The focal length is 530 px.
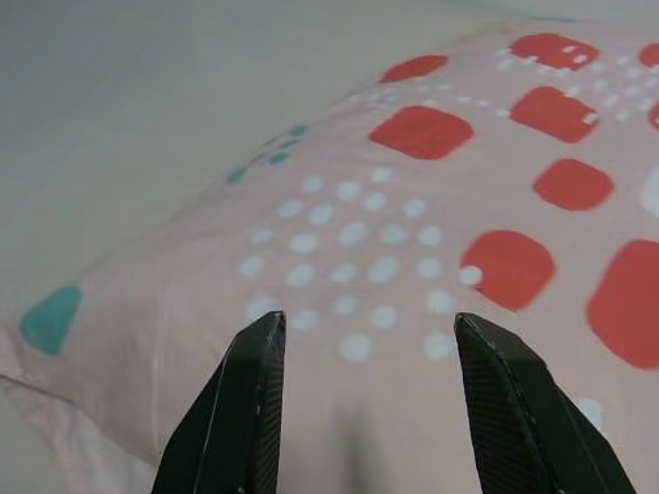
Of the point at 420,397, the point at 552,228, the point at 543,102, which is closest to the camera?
the point at 420,397

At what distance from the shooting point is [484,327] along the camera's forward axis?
10.4 cm

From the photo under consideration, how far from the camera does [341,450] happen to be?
0.221m

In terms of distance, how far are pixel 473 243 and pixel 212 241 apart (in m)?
0.144

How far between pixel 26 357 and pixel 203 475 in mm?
284

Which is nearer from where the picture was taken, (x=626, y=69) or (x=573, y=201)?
(x=573, y=201)

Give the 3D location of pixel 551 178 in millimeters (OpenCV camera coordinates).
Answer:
(127, -39, 304)

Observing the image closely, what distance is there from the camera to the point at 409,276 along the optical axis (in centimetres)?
26.4

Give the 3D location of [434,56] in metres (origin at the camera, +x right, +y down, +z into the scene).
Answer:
(0.086, -0.156, 0.436)

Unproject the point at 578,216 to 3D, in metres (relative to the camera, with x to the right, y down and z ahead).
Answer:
(0.134, -0.016, 0.284)

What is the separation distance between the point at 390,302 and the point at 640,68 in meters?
0.284

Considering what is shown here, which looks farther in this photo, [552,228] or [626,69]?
[626,69]

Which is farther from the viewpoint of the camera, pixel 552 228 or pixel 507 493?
pixel 552 228

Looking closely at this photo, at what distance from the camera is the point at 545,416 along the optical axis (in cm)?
7.8

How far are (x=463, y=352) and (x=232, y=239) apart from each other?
8.08 inches

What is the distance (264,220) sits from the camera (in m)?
0.303

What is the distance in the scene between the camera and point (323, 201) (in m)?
0.305

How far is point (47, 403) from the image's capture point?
33.1cm

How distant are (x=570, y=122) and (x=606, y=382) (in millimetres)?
180

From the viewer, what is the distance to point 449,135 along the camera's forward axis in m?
0.337

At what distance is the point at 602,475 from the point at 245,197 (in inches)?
10.84

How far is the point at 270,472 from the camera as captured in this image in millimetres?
84

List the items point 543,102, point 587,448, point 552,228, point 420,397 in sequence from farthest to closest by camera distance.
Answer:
point 543,102, point 552,228, point 420,397, point 587,448
